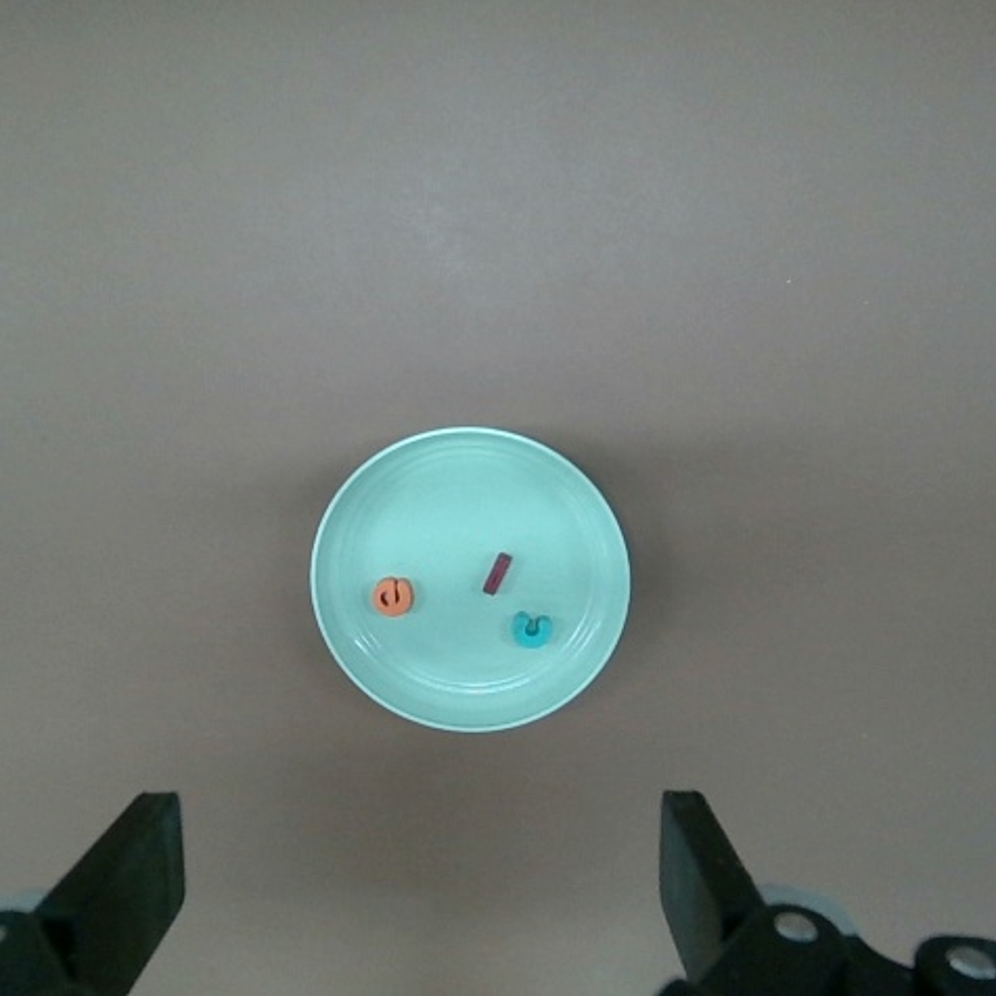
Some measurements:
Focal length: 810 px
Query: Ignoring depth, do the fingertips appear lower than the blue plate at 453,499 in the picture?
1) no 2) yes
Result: 2) yes
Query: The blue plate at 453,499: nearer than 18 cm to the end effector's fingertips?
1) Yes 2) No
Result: 2) No
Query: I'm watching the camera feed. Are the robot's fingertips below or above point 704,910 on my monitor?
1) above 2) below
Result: 1) above
